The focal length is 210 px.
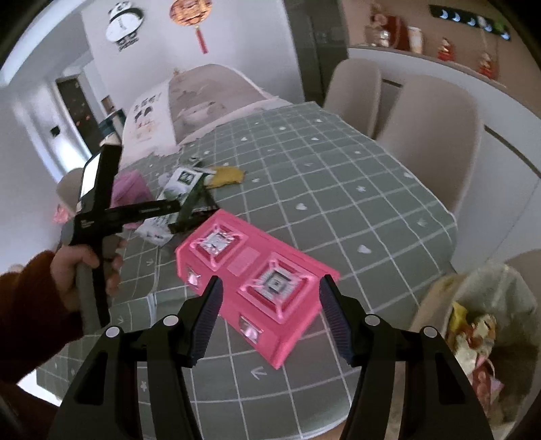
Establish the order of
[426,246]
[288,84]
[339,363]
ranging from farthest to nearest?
[288,84] > [426,246] > [339,363]

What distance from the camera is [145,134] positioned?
591mm

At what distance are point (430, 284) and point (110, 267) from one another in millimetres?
366

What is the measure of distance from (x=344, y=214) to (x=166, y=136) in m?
0.59

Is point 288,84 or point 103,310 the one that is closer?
point 103,310

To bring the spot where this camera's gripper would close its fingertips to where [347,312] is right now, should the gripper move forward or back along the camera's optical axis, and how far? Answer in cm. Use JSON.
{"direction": "back", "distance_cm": 4.9}

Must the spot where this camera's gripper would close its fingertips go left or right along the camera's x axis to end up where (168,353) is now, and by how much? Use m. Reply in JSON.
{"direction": "left", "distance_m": 0.035}

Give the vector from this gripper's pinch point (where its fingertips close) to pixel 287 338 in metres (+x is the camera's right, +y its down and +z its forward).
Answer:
(0.012, 0.052, 0.021)

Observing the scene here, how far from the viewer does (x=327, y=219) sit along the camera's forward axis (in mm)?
269

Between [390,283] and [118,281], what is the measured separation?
1.019ft

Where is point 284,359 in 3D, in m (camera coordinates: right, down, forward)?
(0.012, 0.123, 0.166)

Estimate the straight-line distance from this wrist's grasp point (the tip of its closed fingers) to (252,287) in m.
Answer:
0.06

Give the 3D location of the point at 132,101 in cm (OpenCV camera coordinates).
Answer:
(-129.7, -118.1, 136.4)

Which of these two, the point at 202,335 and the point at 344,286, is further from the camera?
the point at 344,286

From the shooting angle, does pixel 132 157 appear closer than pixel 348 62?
Yes

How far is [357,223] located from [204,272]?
0.20 metres

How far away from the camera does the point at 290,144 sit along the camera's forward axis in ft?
1.38

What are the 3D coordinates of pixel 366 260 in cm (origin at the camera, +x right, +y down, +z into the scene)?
(10.8, 3.7, 21.9)

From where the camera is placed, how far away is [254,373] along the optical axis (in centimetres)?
16.6

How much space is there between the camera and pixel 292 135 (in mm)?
445

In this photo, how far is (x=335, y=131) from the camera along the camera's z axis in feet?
1.41

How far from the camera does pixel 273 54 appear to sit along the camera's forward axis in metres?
1.48

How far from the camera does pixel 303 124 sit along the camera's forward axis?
1.581ft

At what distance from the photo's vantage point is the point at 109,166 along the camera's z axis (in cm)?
17.5

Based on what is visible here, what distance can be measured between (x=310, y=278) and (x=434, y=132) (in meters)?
0.75

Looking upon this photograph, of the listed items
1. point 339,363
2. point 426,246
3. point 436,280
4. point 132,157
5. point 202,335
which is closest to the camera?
point 202,335

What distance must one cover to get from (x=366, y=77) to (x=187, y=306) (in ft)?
3.64
